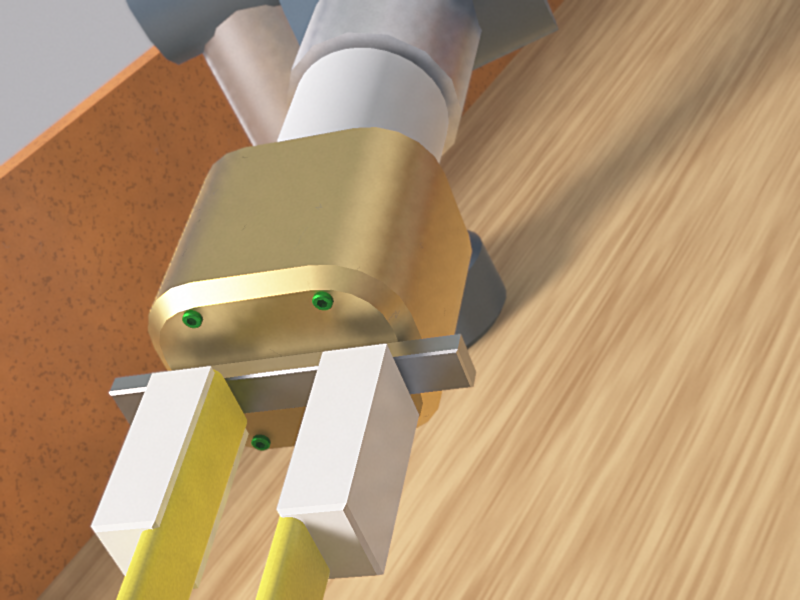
For the spot at (169, 241) and the spot at (263, 217), whose distance to the camera is larger? -> The spot at (169, 241).
Which one's nearer, the spot at (739, 501) or the spot at (421, 334)? -> The spot at (421, 334).
Looking at this photo, what's the depth of the spot at (151, 404) (cm)? -> 37.3 centimetres.
How far apart are the spot at (421, 334) and the spot at (169, 241) in real space, point to point (cm)? -> 42.8 centimetres.
Distance of the spot at (345, 422) from the lens (cm)? -> 34.5 centimetres.
